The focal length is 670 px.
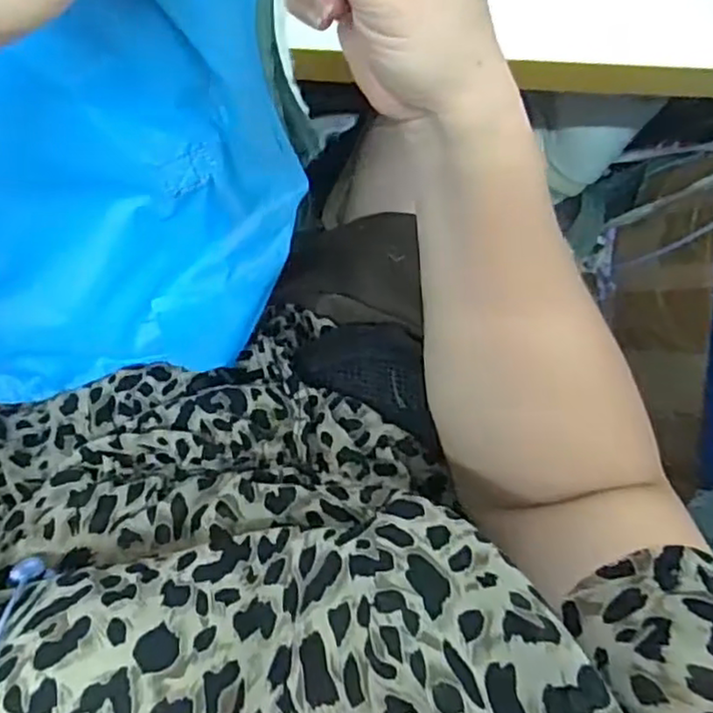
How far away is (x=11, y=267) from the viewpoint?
1.239 ft

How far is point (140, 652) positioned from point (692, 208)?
0.602 metres

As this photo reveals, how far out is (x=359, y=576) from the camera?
24.8cm

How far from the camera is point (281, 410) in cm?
37.4

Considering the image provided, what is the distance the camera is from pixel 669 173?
665 mm

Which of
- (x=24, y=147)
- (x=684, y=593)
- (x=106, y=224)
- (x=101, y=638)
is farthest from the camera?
(x=106, y=224)

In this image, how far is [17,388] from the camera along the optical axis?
1.414ft

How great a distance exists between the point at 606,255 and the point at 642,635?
509mm

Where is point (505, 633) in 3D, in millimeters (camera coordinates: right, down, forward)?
(43, 85, 239)

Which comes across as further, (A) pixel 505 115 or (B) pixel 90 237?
(B) pixel 90 237

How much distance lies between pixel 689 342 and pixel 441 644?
0.491 m

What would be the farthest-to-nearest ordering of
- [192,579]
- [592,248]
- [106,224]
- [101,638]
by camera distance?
[592,248], [106,224], [192,579], [101,638]

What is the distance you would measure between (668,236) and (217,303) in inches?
18.20

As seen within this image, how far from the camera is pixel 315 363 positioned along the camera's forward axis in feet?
1.397

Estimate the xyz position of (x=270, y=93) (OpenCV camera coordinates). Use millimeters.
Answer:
(-40, -119, 284)

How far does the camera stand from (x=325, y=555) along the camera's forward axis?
0.261m

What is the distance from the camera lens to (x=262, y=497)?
302 mm

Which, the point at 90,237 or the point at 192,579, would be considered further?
the point at 90,237

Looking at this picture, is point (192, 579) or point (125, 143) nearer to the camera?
point (192, 579)

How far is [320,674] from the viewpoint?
23.0 cm

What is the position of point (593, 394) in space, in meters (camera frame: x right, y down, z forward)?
(0.101, 0.012, 0.328)

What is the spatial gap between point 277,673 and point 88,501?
0.132m

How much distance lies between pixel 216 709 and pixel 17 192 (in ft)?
0.895
